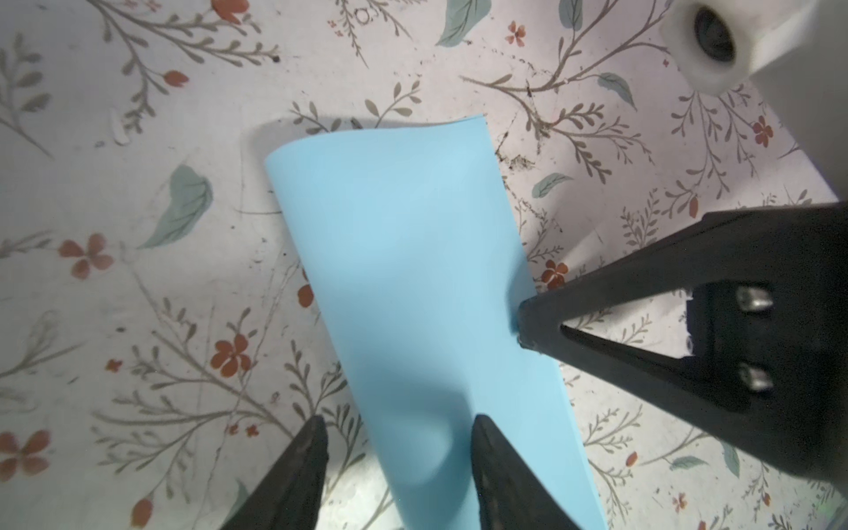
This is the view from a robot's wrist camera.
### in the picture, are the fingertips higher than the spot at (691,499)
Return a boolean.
true

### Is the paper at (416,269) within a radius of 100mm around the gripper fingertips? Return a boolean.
true

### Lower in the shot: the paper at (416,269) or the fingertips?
the fingertips

